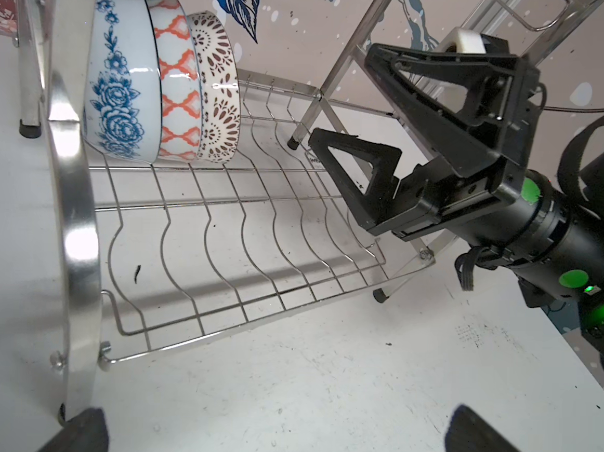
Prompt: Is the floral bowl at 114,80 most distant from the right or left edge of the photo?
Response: Right

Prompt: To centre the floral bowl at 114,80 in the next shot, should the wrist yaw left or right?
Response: Left

